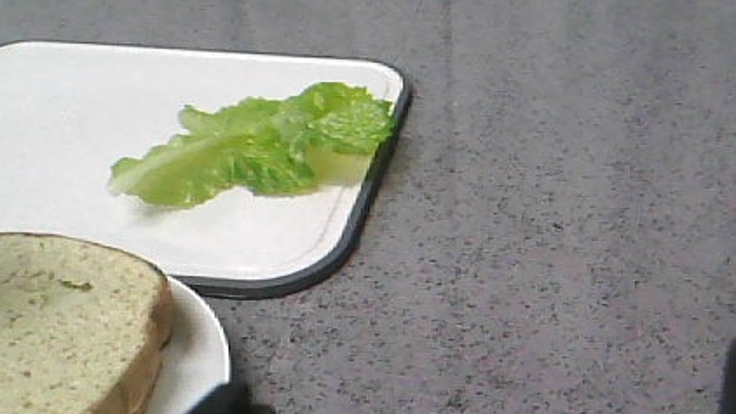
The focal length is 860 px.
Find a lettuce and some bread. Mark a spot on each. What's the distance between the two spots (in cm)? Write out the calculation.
Lettuce: pixel (272, 147), depth ≈ 48.0 cm
Bread: pixel (51, 325), depth ≈ 34.3 cm
Offset in the image plane ≈ 9.7 cm
Depth offset = 48.0 − 34.3 = 13.7 cm
Straight-line distance = √(offset in the image plane² + depth offset²) = √(9.7² + 13.7²) = 16.8 cm
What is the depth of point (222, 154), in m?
0.482
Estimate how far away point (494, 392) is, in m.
0.366
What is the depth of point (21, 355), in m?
0.330
